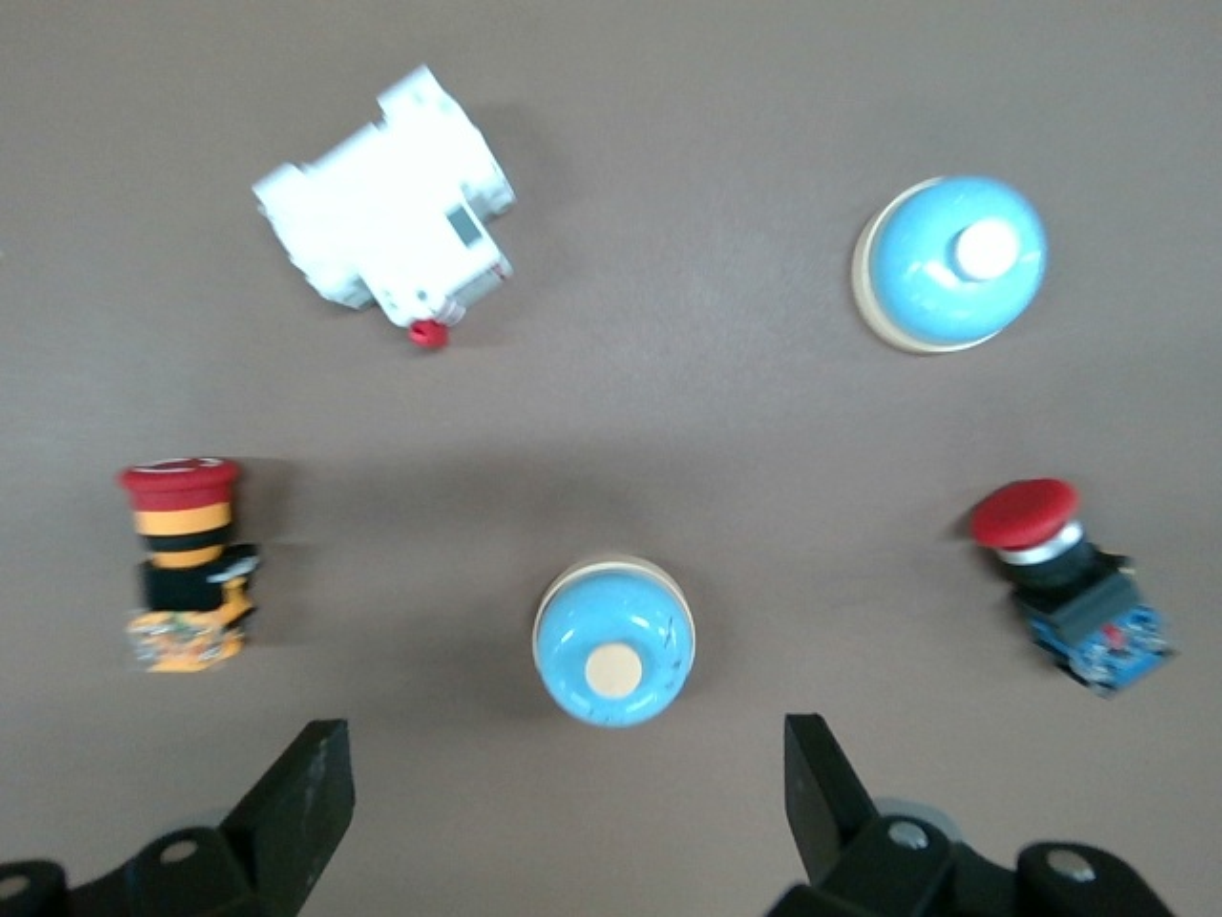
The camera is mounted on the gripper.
Q1. After a horizontal flip of the picture, would the blue bell sit further to the right or left than the red push button at (1066,568)?
(A) left
(B) right
A1. (B) right

Q2. Pulling the red push button at (1066,568) toward the side edge of the photo it's closest to: right or left?
(A) left
(B) right
A2. (B) right

